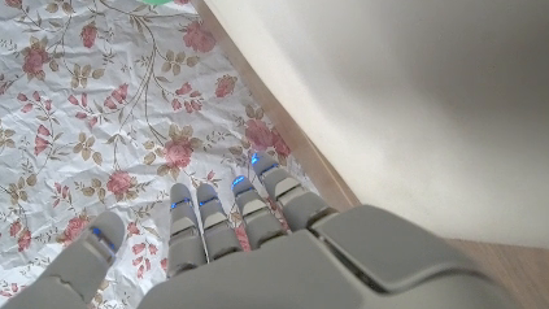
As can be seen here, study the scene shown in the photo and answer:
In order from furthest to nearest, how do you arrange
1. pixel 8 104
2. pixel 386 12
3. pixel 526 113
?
pixel 8 104 > pixel 386 12 > pixel 526 113

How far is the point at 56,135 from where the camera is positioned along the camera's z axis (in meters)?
0.496

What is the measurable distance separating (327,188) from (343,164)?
0.724 ft

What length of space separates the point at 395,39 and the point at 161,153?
46.1 centimetres

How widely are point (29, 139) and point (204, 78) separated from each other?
1.183 ft

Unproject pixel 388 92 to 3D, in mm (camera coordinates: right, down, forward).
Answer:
(53, -27, 157)

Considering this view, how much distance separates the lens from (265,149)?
1.833 ft

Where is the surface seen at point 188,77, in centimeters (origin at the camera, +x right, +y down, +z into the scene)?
(-16.2, -13.2, 53.5)

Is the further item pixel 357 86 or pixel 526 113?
pixel 357 86

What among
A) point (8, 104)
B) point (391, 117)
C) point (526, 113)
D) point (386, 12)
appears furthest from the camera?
point (8, 104)

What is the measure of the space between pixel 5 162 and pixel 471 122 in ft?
2.295

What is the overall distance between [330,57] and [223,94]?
1.271ft

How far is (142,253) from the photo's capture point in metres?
0.493

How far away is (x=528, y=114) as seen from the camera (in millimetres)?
104

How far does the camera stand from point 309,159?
480mm

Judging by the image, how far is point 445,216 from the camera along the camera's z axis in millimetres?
184

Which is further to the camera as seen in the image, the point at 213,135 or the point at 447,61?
the point at 213,135

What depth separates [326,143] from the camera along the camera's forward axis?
28.9cm

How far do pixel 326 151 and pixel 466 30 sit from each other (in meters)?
0.203

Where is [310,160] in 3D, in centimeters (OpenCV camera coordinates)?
(5.3, 1.0, 47.7)

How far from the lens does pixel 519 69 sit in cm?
9.8

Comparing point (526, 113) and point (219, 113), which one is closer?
point (526, 113)

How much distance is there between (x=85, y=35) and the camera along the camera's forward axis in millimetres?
518
